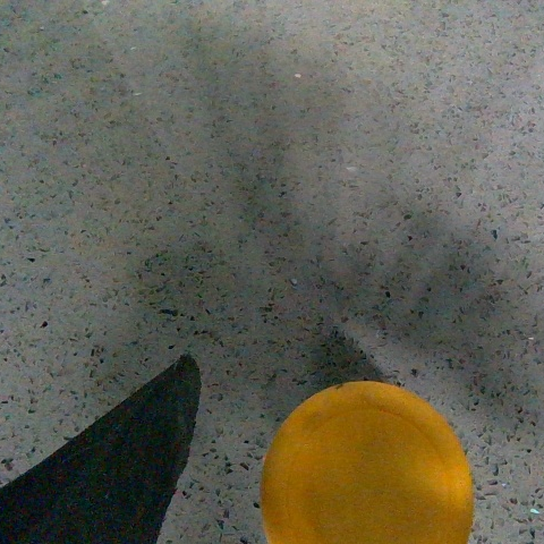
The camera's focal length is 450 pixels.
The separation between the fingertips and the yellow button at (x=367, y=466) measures 0.02 m.
